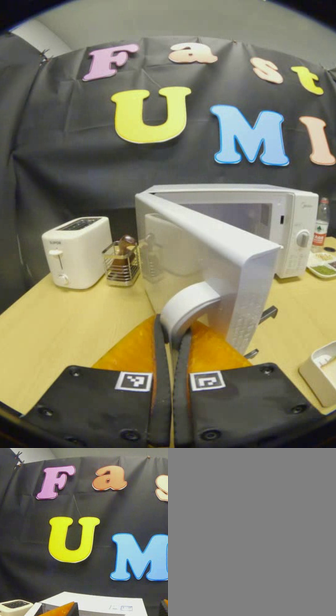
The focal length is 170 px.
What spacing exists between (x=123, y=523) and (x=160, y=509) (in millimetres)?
256

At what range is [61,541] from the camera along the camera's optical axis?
98.5 cm

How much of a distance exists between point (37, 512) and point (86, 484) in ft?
1.305

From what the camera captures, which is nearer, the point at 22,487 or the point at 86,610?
the point at 86,610

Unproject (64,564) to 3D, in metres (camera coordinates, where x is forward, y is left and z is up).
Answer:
(0.936, 0.121, -0.217)

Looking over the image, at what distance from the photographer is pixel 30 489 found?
118.5cm

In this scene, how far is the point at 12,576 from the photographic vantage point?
993 mm

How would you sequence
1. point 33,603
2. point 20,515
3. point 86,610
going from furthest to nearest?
point 20,515 > point 33,603 > point 86,610

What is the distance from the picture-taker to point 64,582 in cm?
90.2

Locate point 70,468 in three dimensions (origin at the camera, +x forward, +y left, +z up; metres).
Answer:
(1.160, 0.123, 0.549)

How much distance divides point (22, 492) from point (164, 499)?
3.405ft

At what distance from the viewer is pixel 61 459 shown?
4.089 feet

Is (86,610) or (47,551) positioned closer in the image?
(86,610)

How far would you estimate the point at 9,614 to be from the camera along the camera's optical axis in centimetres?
58.1

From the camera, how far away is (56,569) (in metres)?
0.939

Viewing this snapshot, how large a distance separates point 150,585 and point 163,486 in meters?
0.731

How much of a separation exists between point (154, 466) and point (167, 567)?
834mm

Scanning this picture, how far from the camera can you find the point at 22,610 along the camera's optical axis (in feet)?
2.038

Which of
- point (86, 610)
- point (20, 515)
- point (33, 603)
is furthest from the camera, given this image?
point (20, 515)

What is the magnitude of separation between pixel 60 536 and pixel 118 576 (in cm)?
43.9

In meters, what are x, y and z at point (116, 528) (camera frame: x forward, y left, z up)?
(0.937, -0.186, 0.024)

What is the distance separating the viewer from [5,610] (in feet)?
1.959

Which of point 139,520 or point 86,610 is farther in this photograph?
point 139,520
